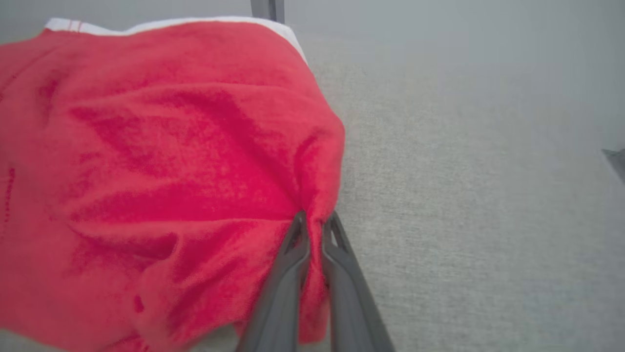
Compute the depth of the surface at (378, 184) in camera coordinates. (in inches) ~5.7 inches.
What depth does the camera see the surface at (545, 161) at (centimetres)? ~17.1 centimetres.
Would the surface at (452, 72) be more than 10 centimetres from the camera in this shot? Yes.
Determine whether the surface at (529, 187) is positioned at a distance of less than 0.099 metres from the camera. No.
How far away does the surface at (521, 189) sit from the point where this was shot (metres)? ~0.154 metres.
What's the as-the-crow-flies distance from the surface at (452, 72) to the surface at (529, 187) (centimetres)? ~13.5 centimetres.
